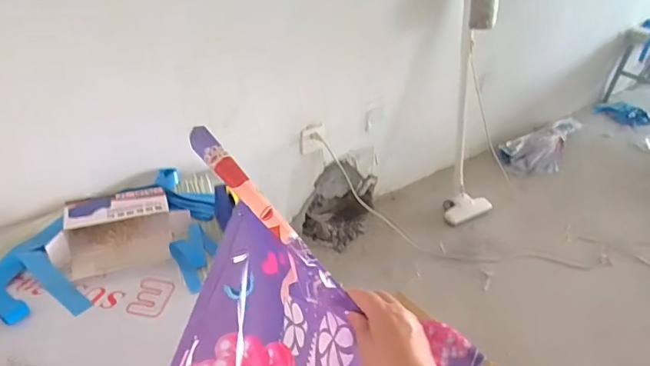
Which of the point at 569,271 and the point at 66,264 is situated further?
the point at 569,271

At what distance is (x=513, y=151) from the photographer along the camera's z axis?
6.961ft

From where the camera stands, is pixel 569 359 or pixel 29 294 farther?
pixel 569 359

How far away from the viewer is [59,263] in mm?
927

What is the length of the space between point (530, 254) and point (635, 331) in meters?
0.418

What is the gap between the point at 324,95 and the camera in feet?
5.102

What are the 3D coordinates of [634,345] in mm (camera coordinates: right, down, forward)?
(1070, 562, 1596)

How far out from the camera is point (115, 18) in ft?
4.400

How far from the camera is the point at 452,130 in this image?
176.7 centimetres

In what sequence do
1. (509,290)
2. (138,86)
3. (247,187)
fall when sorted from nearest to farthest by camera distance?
1. (247,187)
2. (138,86)
3. (509,290)

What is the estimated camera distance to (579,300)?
1731 millimetres

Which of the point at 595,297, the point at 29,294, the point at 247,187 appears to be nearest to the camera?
the point at 247,187

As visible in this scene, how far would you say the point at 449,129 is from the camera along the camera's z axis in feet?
5.804

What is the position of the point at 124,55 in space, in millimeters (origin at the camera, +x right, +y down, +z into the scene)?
(-592, -376, 1364)

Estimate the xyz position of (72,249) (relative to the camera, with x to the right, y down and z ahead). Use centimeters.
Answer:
(-53.4, 14.1, 97.7)

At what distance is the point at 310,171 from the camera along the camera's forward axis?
158.0 centimetres

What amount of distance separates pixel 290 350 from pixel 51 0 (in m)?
1.174

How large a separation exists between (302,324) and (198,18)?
3.649 ft

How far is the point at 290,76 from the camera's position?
57.66 inches

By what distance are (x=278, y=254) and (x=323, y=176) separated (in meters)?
1.024

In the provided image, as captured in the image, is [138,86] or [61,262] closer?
[61,262]

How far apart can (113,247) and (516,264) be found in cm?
151.6

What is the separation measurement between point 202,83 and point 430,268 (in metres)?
0.982
